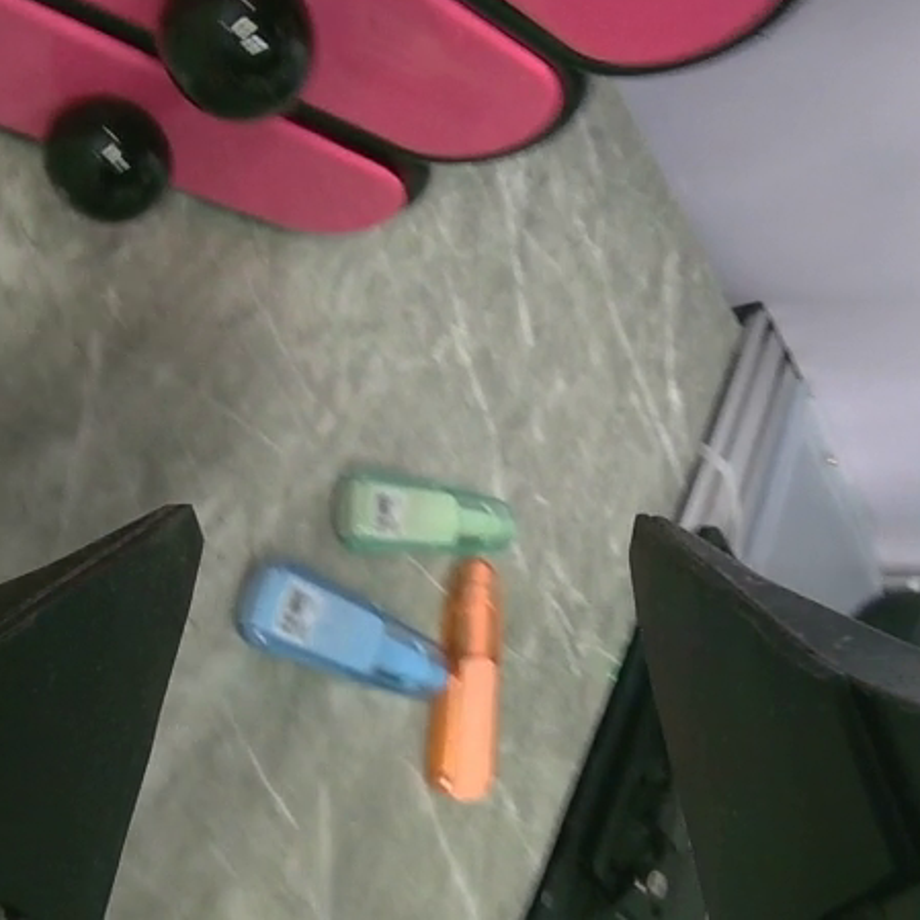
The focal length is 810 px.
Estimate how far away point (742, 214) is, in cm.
51.7
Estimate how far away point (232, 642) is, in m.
0.241
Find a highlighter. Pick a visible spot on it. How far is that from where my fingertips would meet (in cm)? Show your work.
Where the fingertips would meet: at (411, 529), depth ≈ 14.9 cm
Highlighter: at (462, 720), depth ≈ 28.7 cm
Forward = object depth − fingertip depth = 28.7 − 14.9 = 13.8 cm
Right of the fingertips ≈ 1.2 cm
Down from the fingertips ≈ 8.5 cm
Distance = √(forward² + right² + down²) = √(13.8² + 1.2² + 8.5²) = 16.3 cm
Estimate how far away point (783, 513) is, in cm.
53.1
